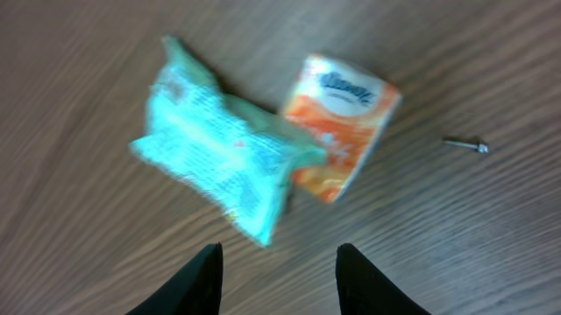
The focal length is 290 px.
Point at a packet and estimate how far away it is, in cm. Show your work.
Position in the image: (342, 104)
Edges: (286, 102), (371, 150)
Span in the image = √((371 − 286)² + (150 − 102)²) = 98 px
True span ≈ 5.3 cm
Depth = focal length × true span / span in the image = 290 × 5.3 / 98 = 15.7 cm
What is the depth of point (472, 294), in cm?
19.6
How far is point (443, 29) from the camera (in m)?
0.155
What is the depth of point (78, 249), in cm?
26.4
